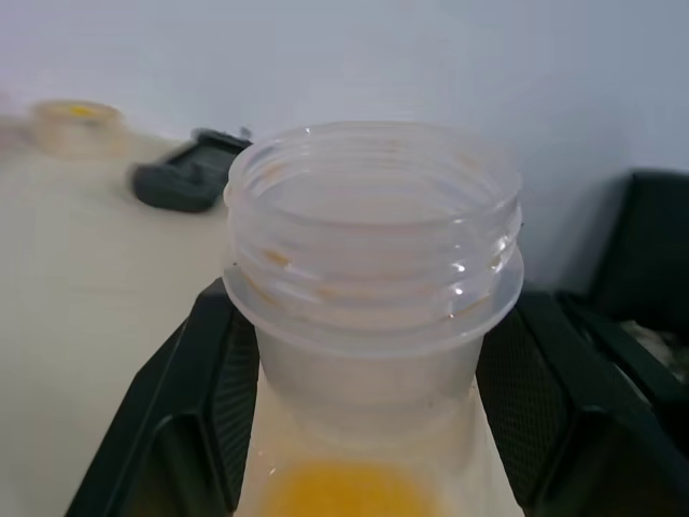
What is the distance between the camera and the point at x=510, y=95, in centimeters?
About 80.1 cm
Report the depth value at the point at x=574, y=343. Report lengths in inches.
About 2.5 in
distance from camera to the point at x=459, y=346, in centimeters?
About 6.7 cm
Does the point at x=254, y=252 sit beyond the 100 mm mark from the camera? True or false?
False
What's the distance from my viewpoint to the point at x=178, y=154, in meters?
About 0.552 m
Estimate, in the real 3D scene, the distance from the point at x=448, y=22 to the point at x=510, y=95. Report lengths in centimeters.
About 18.1 cm
